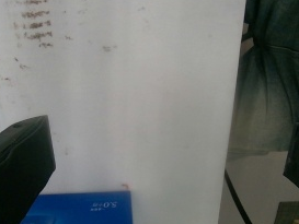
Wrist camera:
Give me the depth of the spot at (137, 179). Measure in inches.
The camera is separated from the spot at (137, 179) by 13.2 inches.
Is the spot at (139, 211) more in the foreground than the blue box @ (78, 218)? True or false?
false
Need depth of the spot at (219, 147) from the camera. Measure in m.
The spot at (219, 147) is at a depth of 0.334 meters.
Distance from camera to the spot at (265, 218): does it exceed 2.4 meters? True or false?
false
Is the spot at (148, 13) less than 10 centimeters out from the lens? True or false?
false
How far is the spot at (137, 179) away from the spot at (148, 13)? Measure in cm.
The vector from the spot at (137, 179) to the spot at (148, 13) has a length of 21.8 centimeters.
